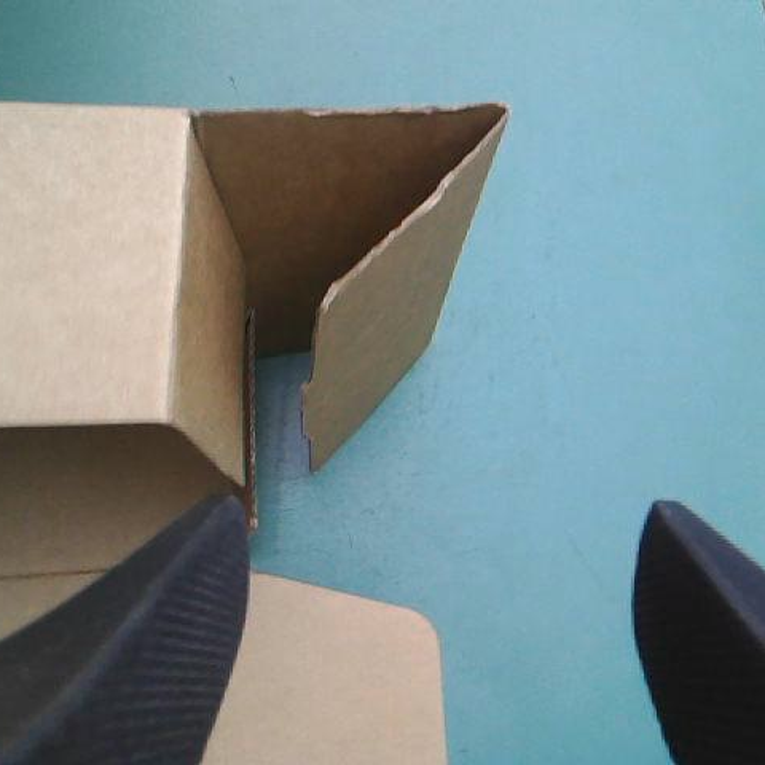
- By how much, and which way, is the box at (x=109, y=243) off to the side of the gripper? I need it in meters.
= left: 0.091
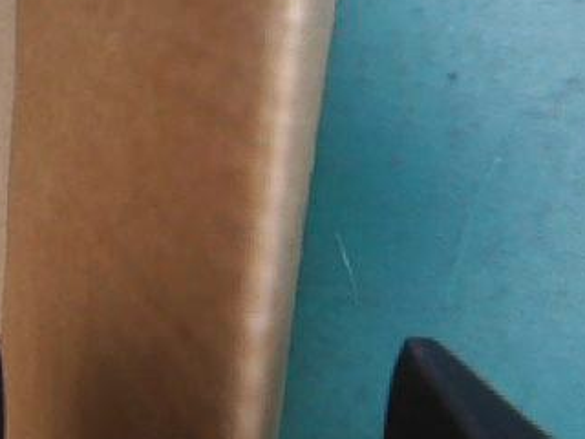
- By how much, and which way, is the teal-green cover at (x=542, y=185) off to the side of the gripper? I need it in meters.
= right: 0.068
